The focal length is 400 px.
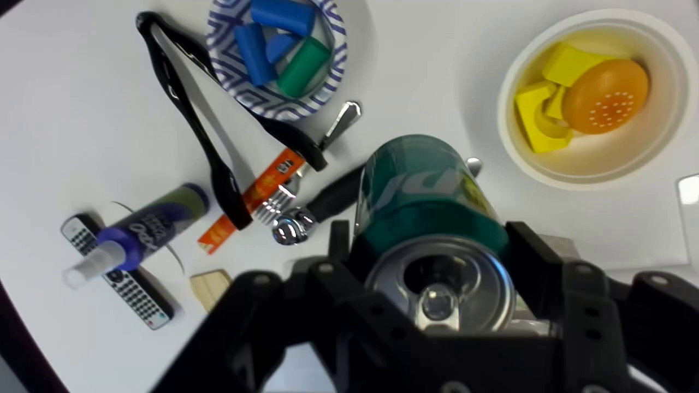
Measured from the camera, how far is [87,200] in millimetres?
587

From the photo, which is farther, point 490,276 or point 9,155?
point 9,155

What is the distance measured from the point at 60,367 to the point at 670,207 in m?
0.988

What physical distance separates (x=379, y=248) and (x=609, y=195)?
0.386 meters

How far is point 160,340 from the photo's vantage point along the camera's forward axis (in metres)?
0.662

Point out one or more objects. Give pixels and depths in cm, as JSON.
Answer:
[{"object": "can", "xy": [420, 179], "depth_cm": 16.2}, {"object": "remote", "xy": [138, 297], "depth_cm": 60.4}, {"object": "patterned bowl", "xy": [336, 60], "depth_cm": 39.6}]

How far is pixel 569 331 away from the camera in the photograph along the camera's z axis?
8.7 cm

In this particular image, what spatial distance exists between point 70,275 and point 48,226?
0.330 m

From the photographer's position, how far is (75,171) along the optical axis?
57.2 cm

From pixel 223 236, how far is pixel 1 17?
0.385 meters

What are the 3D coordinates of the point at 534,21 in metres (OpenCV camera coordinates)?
(0.172, -0.168, 0.380)

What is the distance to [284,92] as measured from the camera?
43.0cm

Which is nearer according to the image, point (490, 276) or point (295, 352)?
point (490, 276)

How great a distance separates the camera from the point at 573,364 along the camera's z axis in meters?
0.075

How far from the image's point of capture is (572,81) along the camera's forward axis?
0.355 meters

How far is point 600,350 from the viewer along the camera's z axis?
0.081m

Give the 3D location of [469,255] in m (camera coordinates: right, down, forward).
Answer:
(0.040, 0.019, 0.136)

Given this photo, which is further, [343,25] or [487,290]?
[343,25]
